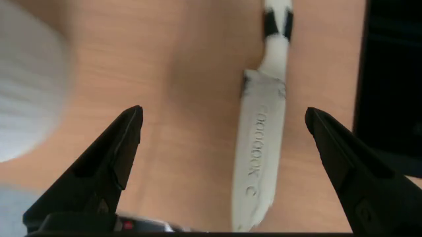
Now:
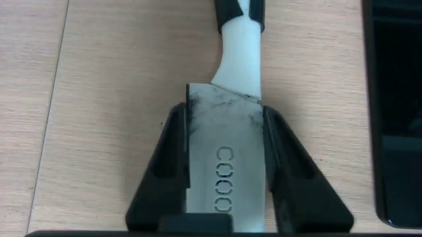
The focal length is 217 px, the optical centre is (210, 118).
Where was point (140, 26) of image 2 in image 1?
[226, 37]
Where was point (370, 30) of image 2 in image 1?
[364, 54]
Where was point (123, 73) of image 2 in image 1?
[213, 62]
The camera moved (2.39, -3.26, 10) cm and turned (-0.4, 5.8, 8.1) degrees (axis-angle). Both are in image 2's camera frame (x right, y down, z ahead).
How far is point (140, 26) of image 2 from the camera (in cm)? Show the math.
Match in image 1: (226, 37)
Lens distortion: small
Corrected for the turn = (226, 37) rotated by (0.4, -5.8, -8.1) degrees = (192, 35)
Disparity in x = 192 - 140 = 52 px
Pixels from centre = 192 - 210 = -18 px
Depth = (focal length × move right - pixels from centre × move ahead) / disparity = (217 × 2.39 - (-18) × 10) / 52 = (518.63 - (-180)) / 52 = 698.63 / 52 = 13.4 cm
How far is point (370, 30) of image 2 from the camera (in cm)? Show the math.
Match in image 1: (364, 54)
Lens distortion: small
Corrected for the turn = (364, 54) rotated by (0.4, -5.8, -8.1) degrees = (324, 38)
Disparity in x = 324 - 370 = -46 px
Pixels from centre = 324 - 210 = 114 px
Depth = (focal length × move right - pixels from centre × move ahead) / disparity = (217 × 2.39 - 114 × 10) / (-46) = (518.63 - 1140) / (-46) = -621.37 / (-46) = 13.5 cm
